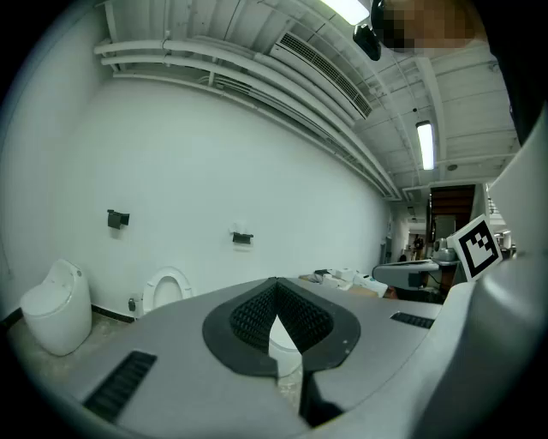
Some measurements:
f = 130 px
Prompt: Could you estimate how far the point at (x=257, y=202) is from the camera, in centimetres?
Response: 132.8 cm

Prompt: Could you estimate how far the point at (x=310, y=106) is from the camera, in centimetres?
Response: 124.3 cm

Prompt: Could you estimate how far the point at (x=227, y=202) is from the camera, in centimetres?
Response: 117.7 cm

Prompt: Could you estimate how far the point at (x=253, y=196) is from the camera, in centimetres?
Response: 130.7 cm

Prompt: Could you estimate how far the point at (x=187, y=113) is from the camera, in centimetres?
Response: 95.2 cm

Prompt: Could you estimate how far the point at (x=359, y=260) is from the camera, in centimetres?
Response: 243.0 cm

